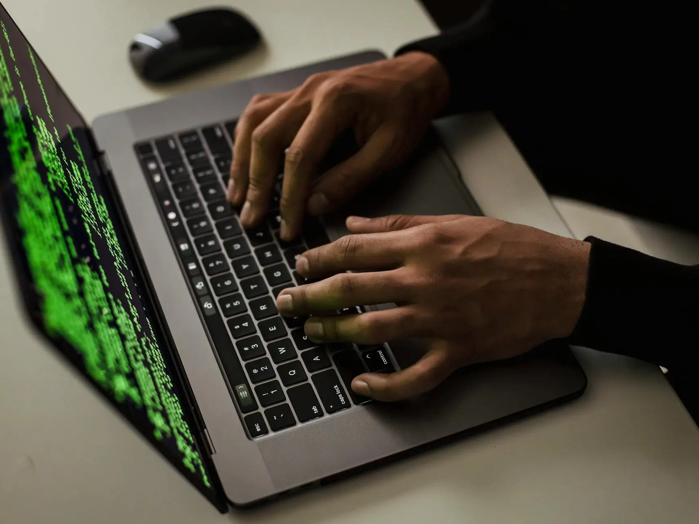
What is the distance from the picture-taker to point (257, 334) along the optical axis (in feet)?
2.14

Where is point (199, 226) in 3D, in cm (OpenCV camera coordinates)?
(-16, -4, 74)

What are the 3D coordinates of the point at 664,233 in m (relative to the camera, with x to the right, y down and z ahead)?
(0.38, -0.03, 0.81)

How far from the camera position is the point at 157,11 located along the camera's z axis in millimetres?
914

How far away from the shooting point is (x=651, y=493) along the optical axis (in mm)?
588

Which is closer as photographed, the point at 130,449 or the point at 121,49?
the point at 130,449

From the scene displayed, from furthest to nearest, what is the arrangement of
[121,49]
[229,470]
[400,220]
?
[121,49] > [400,220] > [229,470]

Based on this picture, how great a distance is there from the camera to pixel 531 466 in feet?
1.96

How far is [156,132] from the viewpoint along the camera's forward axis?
2.63 feet

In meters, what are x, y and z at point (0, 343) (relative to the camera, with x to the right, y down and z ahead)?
(-0.34, 0.08, 0.67)

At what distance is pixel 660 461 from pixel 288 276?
0.38 metres

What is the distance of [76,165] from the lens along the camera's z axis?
2.07ft

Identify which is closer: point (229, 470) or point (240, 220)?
point (229, 470)

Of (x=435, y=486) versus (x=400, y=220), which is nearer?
(x=435, y=486)

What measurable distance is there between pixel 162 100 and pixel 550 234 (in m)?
0.47

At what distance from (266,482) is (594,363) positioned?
33 cm

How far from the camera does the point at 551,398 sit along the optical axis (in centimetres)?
62

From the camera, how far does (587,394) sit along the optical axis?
64cm

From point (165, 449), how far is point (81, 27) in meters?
0.64

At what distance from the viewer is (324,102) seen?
759 mm

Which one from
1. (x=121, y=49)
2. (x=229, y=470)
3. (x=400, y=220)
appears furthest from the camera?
(x=121, y=49)

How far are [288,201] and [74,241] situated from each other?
0.90ft

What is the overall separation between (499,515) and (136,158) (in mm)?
532
